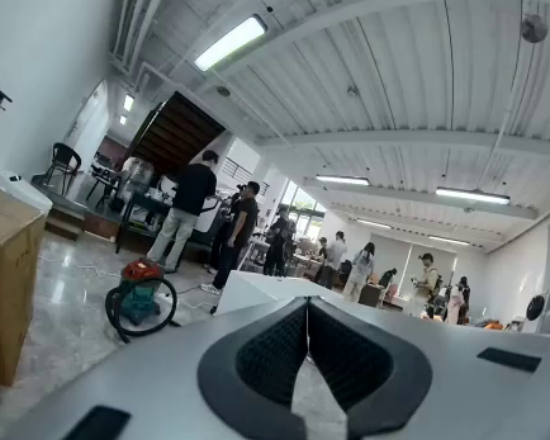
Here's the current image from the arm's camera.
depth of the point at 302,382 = 4 ft
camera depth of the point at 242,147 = 16 ft
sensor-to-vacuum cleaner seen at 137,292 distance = 4 ft
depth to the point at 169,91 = 10 ft
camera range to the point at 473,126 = 4 ft
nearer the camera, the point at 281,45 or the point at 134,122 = The point at 281,45
